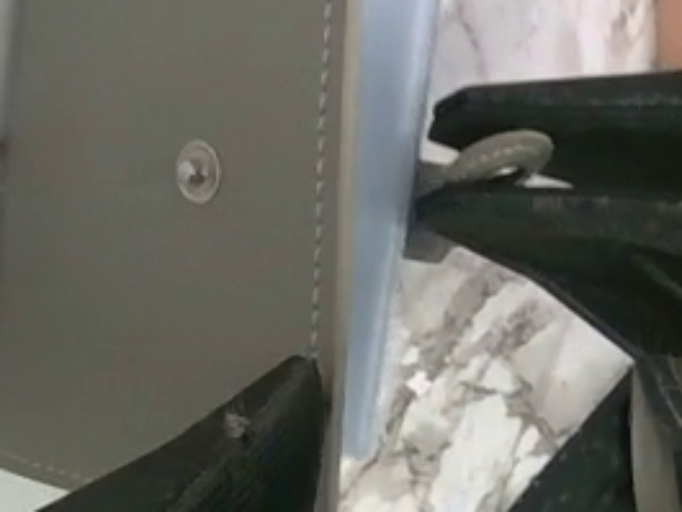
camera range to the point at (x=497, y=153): 196 mm
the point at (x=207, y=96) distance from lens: 171 mm
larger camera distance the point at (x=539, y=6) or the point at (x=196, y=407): the point at (x=539, y=6)
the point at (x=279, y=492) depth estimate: 122 mm
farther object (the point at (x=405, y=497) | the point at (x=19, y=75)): the point at (x=405, y=497)
